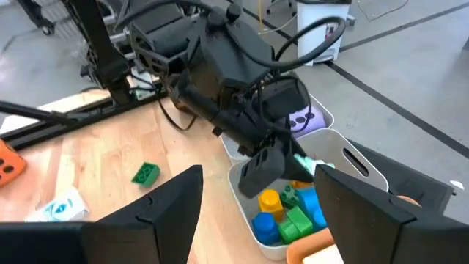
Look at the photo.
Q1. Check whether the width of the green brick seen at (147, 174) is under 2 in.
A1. yep

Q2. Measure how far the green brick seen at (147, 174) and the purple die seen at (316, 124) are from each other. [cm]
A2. approx. 32.8 cm

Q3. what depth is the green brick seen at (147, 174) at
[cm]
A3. approx. 45.7 cm

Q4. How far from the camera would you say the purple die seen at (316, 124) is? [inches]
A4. approx. 15.9 in

